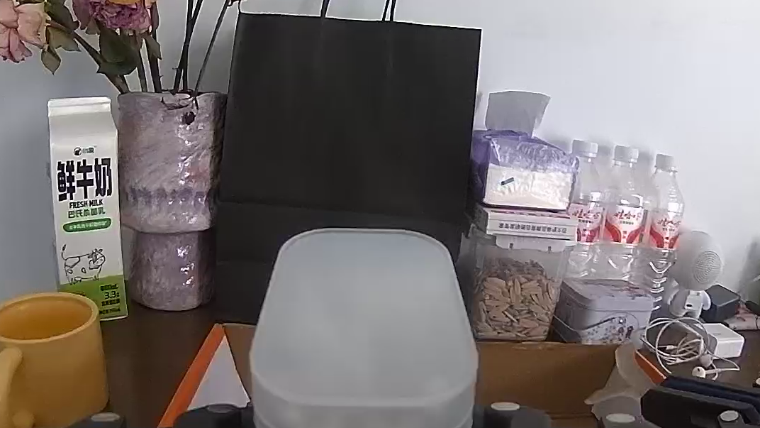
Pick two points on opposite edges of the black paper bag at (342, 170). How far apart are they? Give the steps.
Physical size ≈ 25.8 cm
Opposite edges: (219, 165), (473, 177)
Size in pixels = sqrt((473 - 219)^2 + (177 - 165)^2) = 254 px
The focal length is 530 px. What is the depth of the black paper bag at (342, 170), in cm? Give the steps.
Depth = focal length * physical size / size in pixels = 530 * 25.8 / 254 = 53.8 cm
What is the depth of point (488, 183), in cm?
50.2
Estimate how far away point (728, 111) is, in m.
0.61
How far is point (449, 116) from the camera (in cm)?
50.7
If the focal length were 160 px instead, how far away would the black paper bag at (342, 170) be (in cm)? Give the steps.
Depth = focal length * physical size / size in pixels = 160 * 25.8 / 254 = 16.3 cm
